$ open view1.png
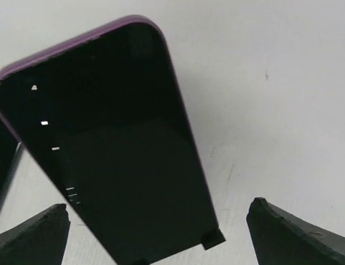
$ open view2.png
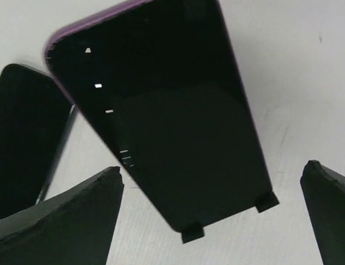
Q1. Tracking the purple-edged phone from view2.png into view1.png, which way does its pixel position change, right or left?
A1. Left.

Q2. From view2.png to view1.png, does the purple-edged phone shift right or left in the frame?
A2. Left.

